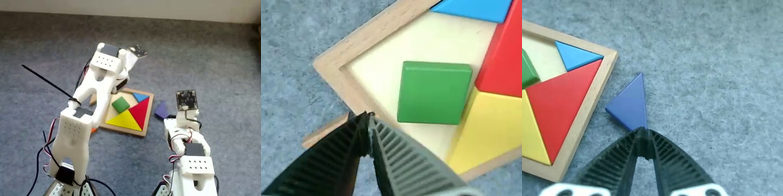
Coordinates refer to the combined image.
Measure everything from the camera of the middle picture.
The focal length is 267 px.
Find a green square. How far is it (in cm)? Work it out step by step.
Pixel: (433, 92)
Edges: (399, 91), (469, 95)
Apparent size = √((469 - 399)² + (95 - 91)²) = 70 px
Physical size ≈ 3.7 cm
Distance from the camera = focal length × physical size / apparent size = 267 × 3.7 / 70 = 14.1 cm
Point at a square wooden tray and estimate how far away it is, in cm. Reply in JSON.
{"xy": [389, 15], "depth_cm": 12.4}
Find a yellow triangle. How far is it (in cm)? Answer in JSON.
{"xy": [507, 123], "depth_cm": 15.2}
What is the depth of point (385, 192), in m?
0.093
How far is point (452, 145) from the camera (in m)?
0.164
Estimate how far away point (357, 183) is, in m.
0.186
